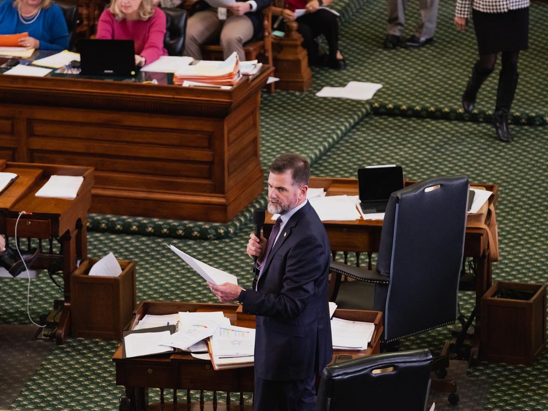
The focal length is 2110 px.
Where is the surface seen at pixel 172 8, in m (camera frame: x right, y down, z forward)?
(-0.82, -1.61, 17.14)

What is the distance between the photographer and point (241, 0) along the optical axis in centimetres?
1836

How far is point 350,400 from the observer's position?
6798 mm

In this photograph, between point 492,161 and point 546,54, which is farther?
point 546,54

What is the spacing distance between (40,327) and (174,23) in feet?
17.1

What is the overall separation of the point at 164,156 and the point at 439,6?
9898mm

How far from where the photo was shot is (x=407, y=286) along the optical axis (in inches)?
387

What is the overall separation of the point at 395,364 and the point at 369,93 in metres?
12.8

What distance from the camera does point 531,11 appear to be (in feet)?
76.6

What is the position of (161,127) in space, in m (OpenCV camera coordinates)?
(-0.76, -0.53, 14.30)

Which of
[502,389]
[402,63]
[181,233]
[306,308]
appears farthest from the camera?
[402,63]

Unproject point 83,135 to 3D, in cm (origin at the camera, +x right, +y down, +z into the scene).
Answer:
(-132, -48, 1457)

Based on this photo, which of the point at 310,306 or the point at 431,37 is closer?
the point at 310,306

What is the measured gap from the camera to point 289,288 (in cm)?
775

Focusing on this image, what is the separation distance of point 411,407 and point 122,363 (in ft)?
5.48

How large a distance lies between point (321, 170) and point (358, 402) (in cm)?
993

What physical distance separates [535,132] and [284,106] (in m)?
2.32

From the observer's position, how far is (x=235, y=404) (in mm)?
9656

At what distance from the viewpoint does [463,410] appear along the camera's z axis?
1020cm

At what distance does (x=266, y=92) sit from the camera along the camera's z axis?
19859mm

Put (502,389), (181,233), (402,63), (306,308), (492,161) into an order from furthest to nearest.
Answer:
(402,63) → (492,161) → (181,233) → (502,389) → (306,308)

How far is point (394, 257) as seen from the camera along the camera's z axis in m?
9.64

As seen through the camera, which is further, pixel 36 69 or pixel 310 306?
pixel 36 69
